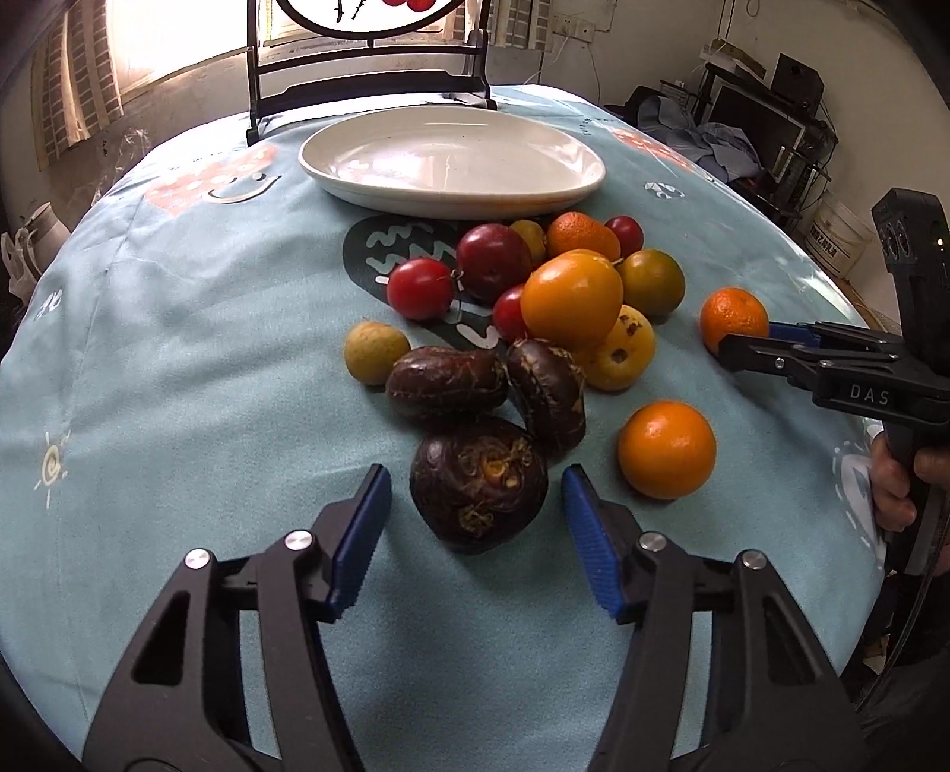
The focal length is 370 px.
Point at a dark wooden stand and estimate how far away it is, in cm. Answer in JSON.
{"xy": [369, 78], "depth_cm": 38.3}
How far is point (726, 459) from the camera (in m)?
0.140
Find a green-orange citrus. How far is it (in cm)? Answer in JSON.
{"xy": [651, 283], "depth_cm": 17.6}
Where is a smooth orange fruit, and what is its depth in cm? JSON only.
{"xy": [666, 448], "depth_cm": 11.0}
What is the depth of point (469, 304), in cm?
18.5
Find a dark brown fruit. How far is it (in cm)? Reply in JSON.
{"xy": [477, 484], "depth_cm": 10.3}
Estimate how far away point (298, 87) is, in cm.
34.8
